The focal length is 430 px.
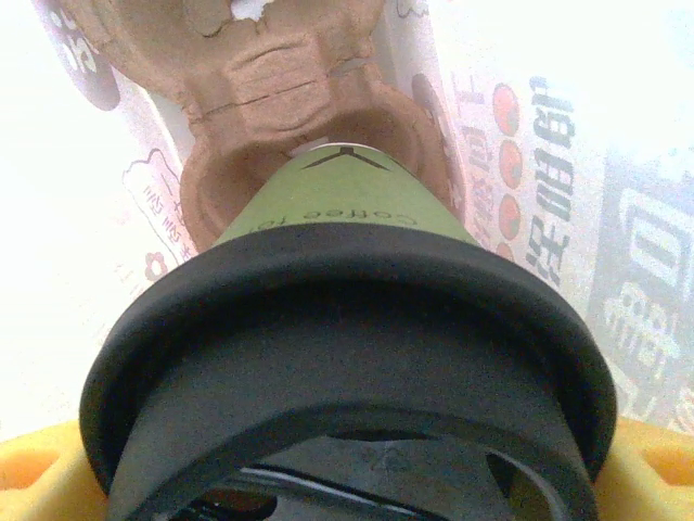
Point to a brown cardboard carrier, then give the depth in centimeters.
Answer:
[282, 87], 15.5 centimeters

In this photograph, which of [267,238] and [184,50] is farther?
[184,50]

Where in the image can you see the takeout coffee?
(336, 217)

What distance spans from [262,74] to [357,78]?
3.5 cm

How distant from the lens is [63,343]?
241 millimetres

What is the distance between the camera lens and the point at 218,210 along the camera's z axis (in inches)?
7.00

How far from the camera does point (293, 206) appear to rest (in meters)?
0.080

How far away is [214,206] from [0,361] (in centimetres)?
17.7

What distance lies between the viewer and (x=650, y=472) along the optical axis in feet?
0.203

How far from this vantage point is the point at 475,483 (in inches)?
2.88

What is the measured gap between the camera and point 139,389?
0.215 feet

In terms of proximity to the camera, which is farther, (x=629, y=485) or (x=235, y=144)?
(x=235, y=144)

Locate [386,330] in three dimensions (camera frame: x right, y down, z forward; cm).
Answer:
(0.5, 0.8, 5.3)

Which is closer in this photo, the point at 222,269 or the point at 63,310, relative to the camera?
the point at 222,269

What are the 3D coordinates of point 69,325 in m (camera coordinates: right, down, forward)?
(-0.155, 0.033, 0.236)

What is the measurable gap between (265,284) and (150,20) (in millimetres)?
140

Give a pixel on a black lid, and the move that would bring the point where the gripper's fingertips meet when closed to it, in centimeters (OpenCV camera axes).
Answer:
[347, 347], offset (-0.1, -2.5, -4.2)

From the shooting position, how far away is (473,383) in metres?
0.052

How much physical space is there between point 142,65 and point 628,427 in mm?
176

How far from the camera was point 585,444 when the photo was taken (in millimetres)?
70
